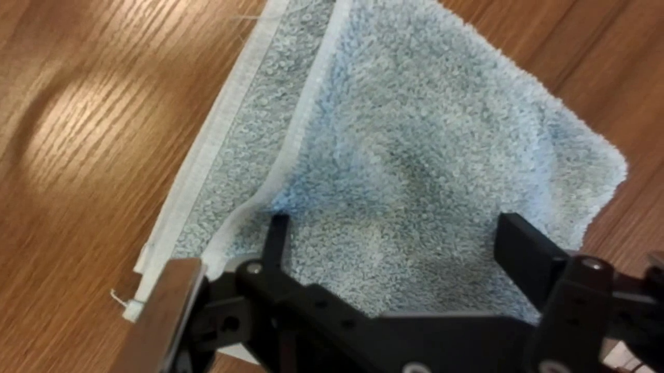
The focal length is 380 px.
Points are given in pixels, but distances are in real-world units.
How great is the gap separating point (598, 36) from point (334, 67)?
13.0 cm

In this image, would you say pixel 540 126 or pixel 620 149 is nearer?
pixel 540 126

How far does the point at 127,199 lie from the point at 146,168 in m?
0.016

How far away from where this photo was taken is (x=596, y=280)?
103 mm

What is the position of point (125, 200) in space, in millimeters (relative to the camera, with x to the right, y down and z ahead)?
(-89, 5, 165)

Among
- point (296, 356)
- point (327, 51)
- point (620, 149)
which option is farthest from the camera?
point (620, 149)

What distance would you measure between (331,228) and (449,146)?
0.203ft

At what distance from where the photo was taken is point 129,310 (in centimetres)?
17.1

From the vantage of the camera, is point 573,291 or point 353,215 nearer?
point 573,291

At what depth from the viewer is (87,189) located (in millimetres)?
161

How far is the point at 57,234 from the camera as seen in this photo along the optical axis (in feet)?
0.536

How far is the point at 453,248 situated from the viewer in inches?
6.74

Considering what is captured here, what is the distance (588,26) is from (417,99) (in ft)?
0.311

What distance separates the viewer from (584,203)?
17.7 centimetres

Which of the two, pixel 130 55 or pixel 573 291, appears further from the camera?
pixel 130 55

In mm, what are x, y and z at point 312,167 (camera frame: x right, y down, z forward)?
(-8, -9, 157)

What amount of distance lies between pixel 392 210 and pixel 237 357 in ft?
0.357

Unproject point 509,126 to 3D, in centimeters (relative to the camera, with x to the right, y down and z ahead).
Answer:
(7.4, -2.6, 16.1)

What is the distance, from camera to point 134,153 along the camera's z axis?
0.160 m

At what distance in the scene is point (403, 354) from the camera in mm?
74

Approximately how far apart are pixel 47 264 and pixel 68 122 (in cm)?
6.4

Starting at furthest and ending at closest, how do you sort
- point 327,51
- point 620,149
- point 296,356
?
point 620,149, point 327,51, point 296,356

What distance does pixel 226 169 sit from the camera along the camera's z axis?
160mm
